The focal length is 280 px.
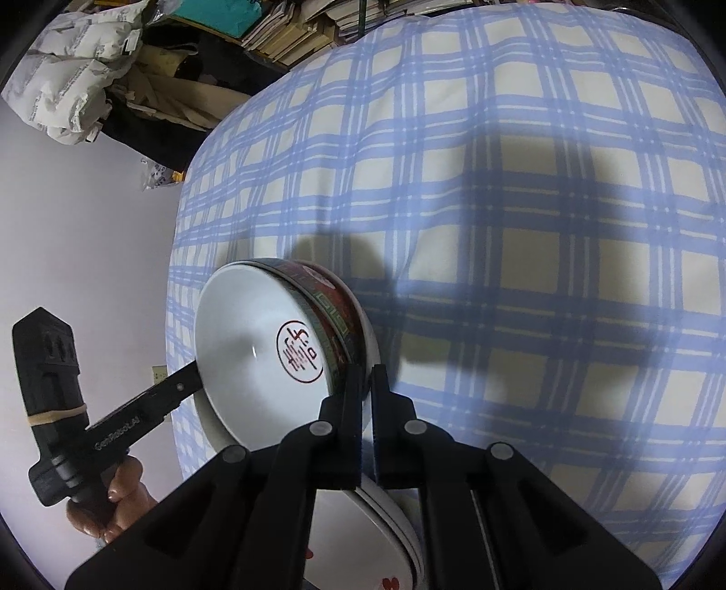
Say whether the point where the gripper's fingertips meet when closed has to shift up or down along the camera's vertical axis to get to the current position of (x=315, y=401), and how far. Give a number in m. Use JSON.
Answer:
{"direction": "down", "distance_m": 0.027}

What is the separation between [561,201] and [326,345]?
128 millimetres

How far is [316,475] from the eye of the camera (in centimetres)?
6.5

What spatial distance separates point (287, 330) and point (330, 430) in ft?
0.34

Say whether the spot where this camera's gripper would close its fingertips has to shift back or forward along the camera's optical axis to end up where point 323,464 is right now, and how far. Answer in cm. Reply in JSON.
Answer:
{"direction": "back", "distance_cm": 6.1}

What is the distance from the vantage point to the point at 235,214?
263mm

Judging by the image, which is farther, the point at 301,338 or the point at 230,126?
the point at 230,126

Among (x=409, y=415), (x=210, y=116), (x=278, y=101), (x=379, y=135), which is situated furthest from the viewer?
(x=210, y=116)

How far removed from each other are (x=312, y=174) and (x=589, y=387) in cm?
21.8

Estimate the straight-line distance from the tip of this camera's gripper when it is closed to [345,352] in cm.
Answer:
1.7

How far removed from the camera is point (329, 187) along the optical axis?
0.18 meters

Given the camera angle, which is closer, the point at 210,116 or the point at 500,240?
the point at 500,240

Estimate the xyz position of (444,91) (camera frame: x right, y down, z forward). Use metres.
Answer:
(0.051, -0.131, 0.133)

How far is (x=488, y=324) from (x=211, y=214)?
0.33 m

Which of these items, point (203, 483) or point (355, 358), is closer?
point (203, 483)

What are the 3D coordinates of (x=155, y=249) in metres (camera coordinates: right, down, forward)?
(-0.893, -0.225, 0.959)

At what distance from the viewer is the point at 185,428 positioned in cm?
39.1

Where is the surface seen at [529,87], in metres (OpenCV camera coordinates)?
(0.092, -0.118, 0.100)

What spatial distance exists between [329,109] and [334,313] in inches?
6.56

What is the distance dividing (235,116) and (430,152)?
0.32 metres

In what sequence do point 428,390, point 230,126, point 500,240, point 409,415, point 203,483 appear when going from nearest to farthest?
1. point 203,483
2. point 409,415
3. point 500,240
4. point 428,390
5. point 230,126

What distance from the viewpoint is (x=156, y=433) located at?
0.94 meters

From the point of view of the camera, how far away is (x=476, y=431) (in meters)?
0.13

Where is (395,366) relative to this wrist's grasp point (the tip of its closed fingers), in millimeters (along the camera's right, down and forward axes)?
(18, 0, 24)

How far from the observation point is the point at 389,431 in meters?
0.08

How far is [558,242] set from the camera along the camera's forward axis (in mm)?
104

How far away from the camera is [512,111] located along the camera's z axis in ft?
0.35
